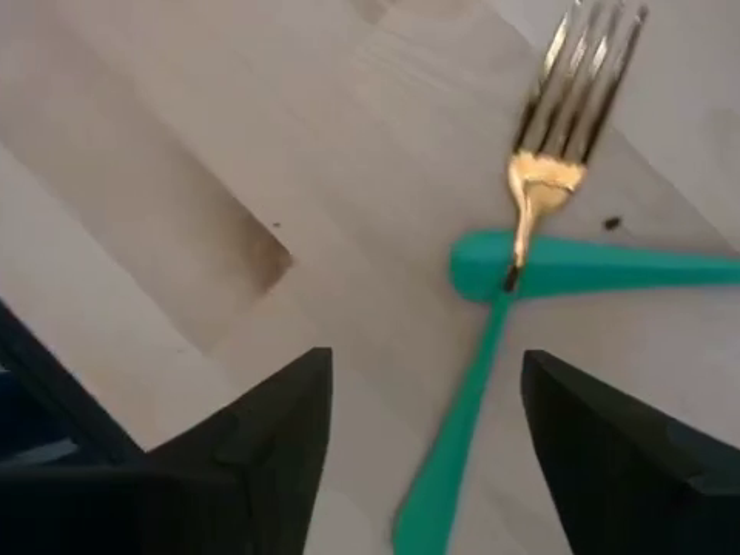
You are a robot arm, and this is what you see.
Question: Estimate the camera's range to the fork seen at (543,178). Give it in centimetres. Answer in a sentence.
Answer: The fork seen at (543,178) appears at a camera distance of 14.4 cm.

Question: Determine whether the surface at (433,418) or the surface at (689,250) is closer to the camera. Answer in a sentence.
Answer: Between the surface at (433,418) and the surface at (689,250), the one more in the foreground is the surface at (689,250).

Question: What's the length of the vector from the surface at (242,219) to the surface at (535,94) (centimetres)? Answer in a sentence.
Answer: The Euclidean distance from the surface at (242,219) to the surface at (535,94) measures 9.8 cm.

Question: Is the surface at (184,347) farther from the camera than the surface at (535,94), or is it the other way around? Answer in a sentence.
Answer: Of the surface at (184,347) and the surface at (535,94), the one with the larger depth is the surface at (184,347).

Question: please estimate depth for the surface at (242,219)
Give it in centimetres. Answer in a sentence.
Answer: The camera sees the surface at (242,219) at a depth of 16.5 cm.

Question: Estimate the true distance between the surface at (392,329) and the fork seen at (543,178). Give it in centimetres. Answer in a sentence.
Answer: The estimated distance from the fork seen at (543,178) to the surface at (392,329) is 6.5 cm.

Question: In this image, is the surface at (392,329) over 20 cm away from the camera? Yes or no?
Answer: No.

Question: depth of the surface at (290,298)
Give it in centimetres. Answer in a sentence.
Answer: The range from the camera to the surface at (290,298) is 16.5 cm.

